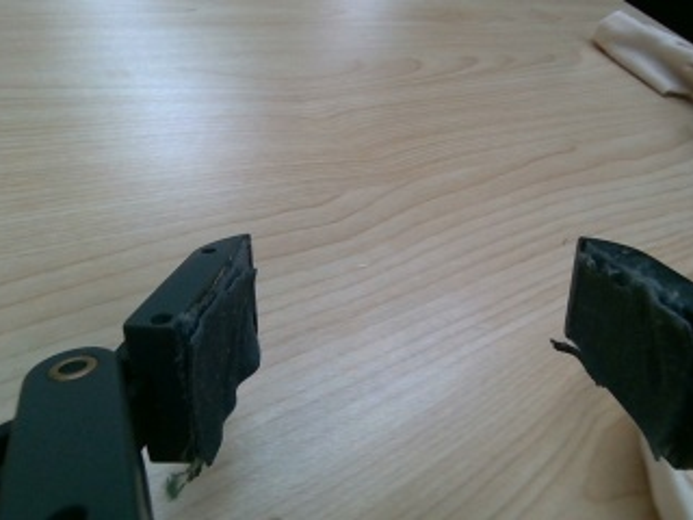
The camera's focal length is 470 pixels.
- distance from camera to the point at [600, 313], in mm? Answer in a sentence.
- In this image, the depth of the point at [600, 313] is roughly 87 mm.
- What's the spatial distance between the point at [159, 100] and the point at [683, 252], in mm? Answer in a sentence.
- distance from the point at [159, 100] to the point at [683, 252] is roughly 250 mm
- Which is nearer in depth, the point at [247, 174] or the point at [683, 252]? Answer in a sentence.
- Comparing the point at [247, 174] and the point at [683, 252], the smaller distance from the camera belongs to the point at [247, 174].
- what depth is the point at [345, 115] at
I need it in mm. Answer in a sentence.
- The point at [345, 115] has a depth from the camera of 223 mm.
- What is the depth value of the point at [516, 447], in mm? Answer in a sentence.
- The z-distance from the camera to the point at [516, 447] is 132 mm.
- I'd like the distance from the camera to the point at [388, 425]. I need it in mm. Answer in a sentence.
- The point at [388, 425] is at a depth of 128 mm.
